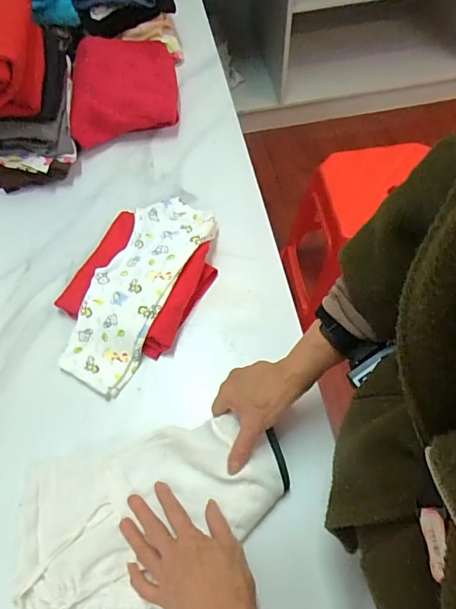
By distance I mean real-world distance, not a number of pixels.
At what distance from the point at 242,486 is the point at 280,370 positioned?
13.4cm

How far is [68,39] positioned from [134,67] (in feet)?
0.59

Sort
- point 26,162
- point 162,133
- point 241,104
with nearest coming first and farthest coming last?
point 26,162 < point 162,133 < point 241,104

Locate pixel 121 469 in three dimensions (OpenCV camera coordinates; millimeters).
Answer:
(-121, 187, 490)

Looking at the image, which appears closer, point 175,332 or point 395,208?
point 395,208

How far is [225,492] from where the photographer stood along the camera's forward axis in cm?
47.1

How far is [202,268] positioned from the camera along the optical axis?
599 mm

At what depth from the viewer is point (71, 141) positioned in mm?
711

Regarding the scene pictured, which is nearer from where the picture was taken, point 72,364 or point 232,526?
point 232,526

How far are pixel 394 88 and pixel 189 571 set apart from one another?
70.56 inches

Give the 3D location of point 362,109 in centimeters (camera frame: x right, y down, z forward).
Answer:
(52.8, -76.7, 172.6)

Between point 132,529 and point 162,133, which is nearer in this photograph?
point 132,529

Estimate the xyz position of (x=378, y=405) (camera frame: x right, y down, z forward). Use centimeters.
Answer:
(11.6, 7.8, 33.9)

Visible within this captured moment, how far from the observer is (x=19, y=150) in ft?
2.24

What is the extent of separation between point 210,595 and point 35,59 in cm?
75.0

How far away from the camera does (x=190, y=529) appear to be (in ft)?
1.39

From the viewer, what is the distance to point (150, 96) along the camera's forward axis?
0.75 meters

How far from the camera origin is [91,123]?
2.396ft

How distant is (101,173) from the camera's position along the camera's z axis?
732 mm

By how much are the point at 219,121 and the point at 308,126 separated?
41.53 inches

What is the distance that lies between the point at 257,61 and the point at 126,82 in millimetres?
1041

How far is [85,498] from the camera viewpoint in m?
0.48

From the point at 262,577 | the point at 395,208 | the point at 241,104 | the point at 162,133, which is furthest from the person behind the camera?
the point at 241,104
